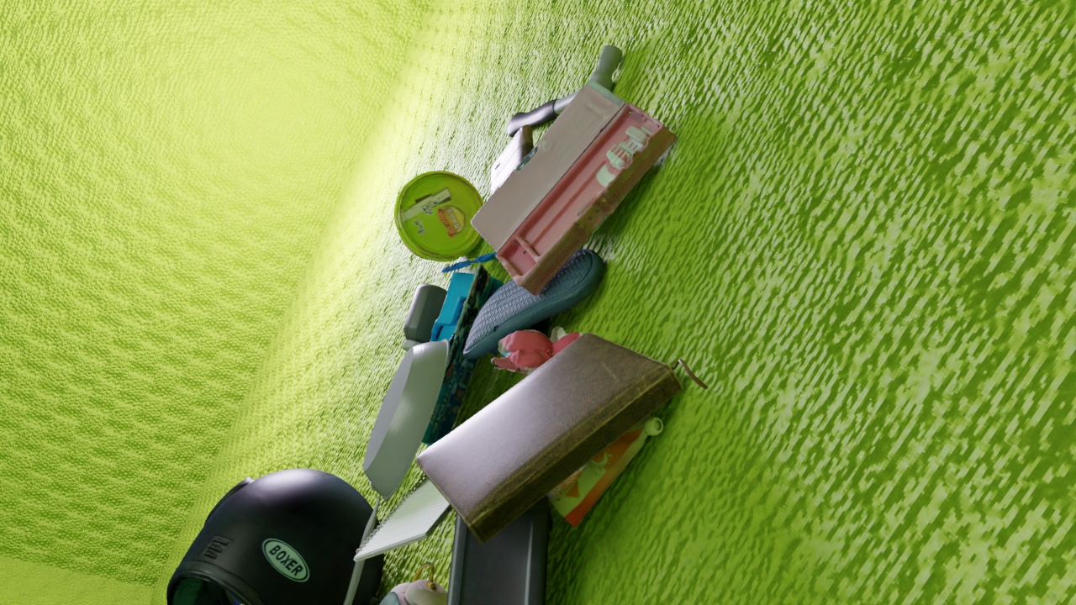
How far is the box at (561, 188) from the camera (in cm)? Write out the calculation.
Edge pixels: (640, 108), (501, 264)
True size ≈ 23.9 cm
Apparent size = √((640 − 501)² + (264 − 108)²) = 209 px
Focal length ≈ 770 px
Depth = focal length × true size / apparent size = 770 × 23.9 / 209 = 88.1 cm
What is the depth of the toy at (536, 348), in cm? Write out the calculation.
Edge pixels: (491, 361), (581, 334)
True size ≈ 10.1 cm
Apparent size = √((581 − 491)² + (361 − 334)²) = 94 px
Depth = focal length × true size / apparent size = 770 × 10.1 / 94 = 82.7 cm
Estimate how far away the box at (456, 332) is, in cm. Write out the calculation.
Edge pixels: (480, 265), (423, 442)
True size ≈ 25.1 cm
Apparent size = √((480 − 423)² + (442 − 265)²) = 186 px
Depth = focal length × true size / apparent size = 770 × 25.1 / 186 = 103.9 cm
